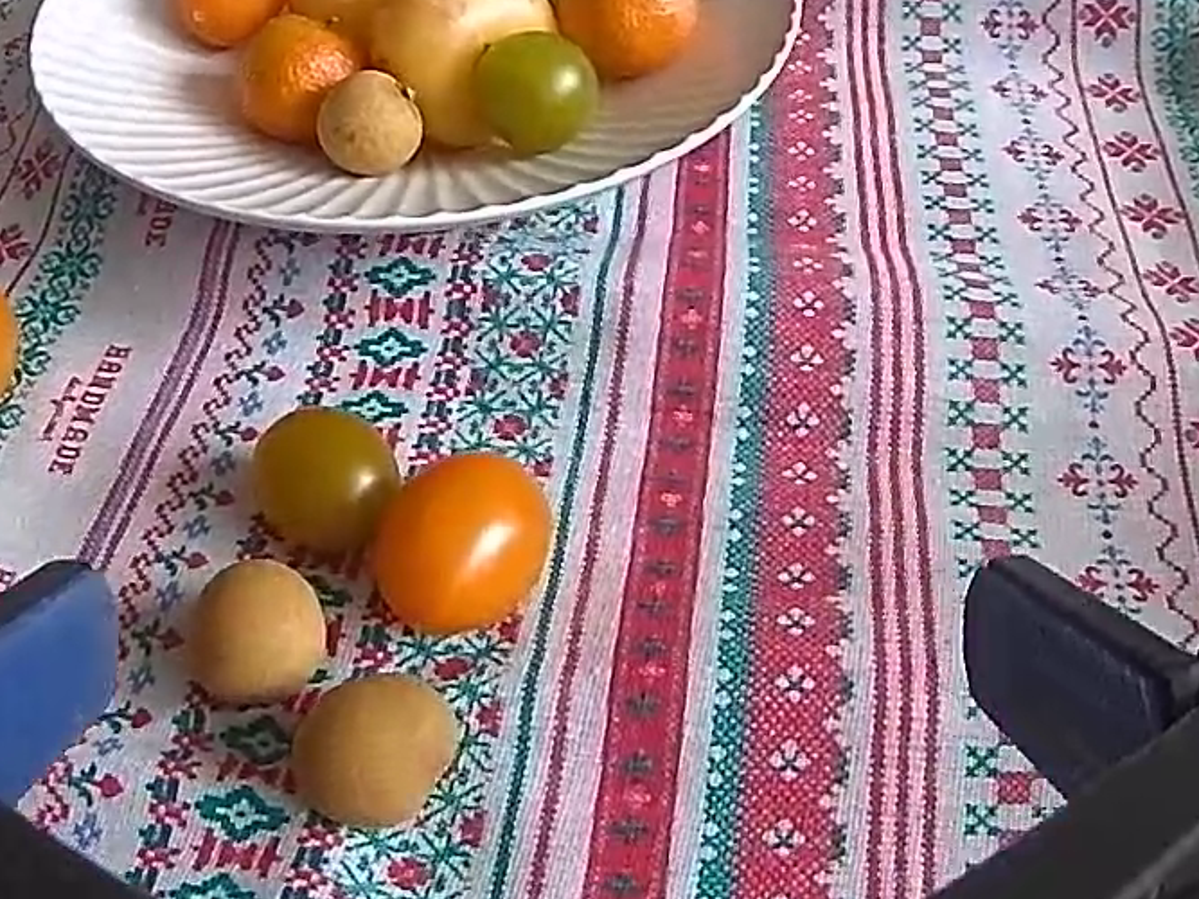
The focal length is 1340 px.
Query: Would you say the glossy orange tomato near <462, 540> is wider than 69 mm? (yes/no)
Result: no
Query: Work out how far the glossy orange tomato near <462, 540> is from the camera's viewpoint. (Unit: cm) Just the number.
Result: 24.5
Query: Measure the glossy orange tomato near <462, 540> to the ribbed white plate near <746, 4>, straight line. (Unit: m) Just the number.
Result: 0.186
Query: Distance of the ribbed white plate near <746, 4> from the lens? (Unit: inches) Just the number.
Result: 14.3
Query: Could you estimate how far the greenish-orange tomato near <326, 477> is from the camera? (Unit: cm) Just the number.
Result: 26.1
